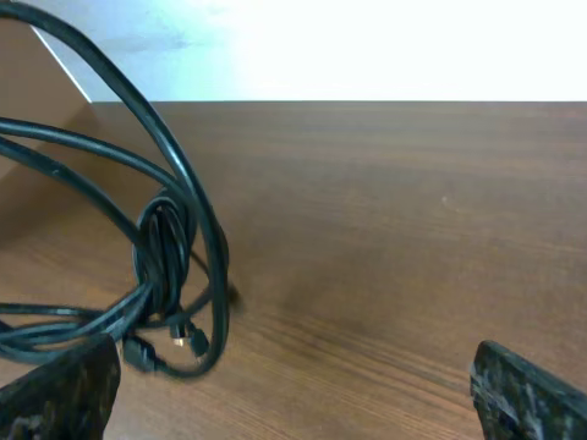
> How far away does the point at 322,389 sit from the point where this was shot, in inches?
14.1 inches
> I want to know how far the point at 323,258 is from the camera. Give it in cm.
45.6 centimeters
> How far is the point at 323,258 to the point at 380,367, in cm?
14.1 centimeters
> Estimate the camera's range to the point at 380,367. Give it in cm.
35.5 centimeters
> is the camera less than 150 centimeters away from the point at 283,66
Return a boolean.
true
